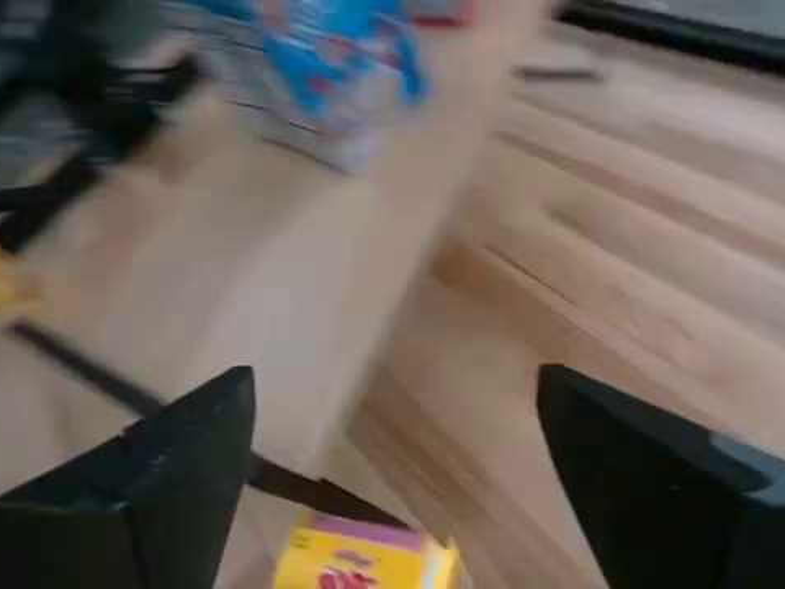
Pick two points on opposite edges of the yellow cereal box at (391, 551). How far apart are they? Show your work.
Real span ~ 7.2 cm
Opposite edges: (285, 551), (457, 551)
Apparent span = 457 - 285 = 172 px
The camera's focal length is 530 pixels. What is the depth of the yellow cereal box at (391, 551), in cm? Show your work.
Distance = focal length * real span / apparent span = 530 * 7.2 / 172 = 22.2 cm
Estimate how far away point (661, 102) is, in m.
0.425
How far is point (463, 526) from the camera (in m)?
0.322
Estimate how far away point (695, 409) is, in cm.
30.5
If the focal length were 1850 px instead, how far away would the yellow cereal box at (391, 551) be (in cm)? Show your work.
Distance = focal length * real span / apparent span = 1850 * 7.2 / 172 = 77.4 cm
